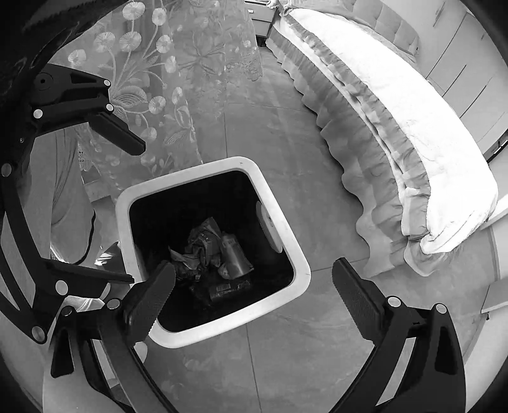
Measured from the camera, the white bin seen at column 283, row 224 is 24.6cm away.
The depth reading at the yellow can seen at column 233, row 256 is 39.5cm.
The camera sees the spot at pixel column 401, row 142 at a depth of 37.6cm.
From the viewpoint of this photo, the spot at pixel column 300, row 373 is 38.4cm away.
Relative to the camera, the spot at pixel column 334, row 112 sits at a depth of 67.1cm.
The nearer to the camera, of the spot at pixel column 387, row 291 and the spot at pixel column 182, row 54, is the spot at pixel column 182, row 54.
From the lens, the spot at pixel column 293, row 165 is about 68.6cm away.
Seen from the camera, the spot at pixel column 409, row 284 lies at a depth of 57.3cm.
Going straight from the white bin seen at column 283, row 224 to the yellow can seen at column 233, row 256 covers 18.6cm.
